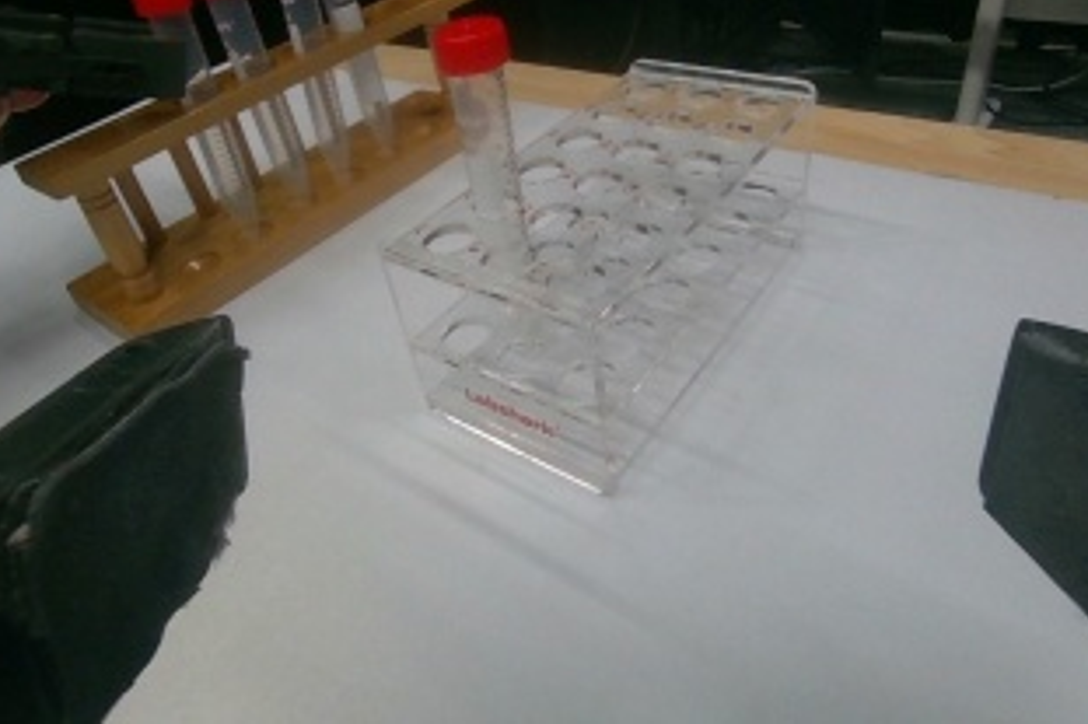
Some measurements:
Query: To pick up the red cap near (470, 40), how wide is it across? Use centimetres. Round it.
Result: About 2 centimetres.
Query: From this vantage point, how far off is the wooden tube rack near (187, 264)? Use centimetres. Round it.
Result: About 36 centimetres.
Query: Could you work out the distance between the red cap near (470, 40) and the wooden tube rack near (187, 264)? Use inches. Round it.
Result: About 8 inches.
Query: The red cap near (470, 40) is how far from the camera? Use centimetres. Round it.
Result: About 21 centimetres.
